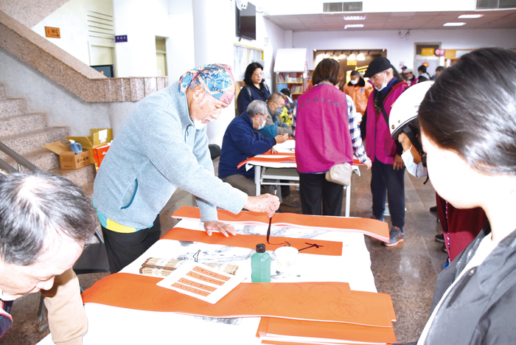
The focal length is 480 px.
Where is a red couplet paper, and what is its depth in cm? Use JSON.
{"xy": [248, 301], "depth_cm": 155.2}
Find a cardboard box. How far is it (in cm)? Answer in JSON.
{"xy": [69, 155], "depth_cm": 408.2}
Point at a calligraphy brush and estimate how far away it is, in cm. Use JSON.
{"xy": [270, 220], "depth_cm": 207.0}
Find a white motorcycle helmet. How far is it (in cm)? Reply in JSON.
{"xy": [407, 107], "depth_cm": 176.0}
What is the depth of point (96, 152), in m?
4.097
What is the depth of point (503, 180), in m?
1.035
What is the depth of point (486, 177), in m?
1.035
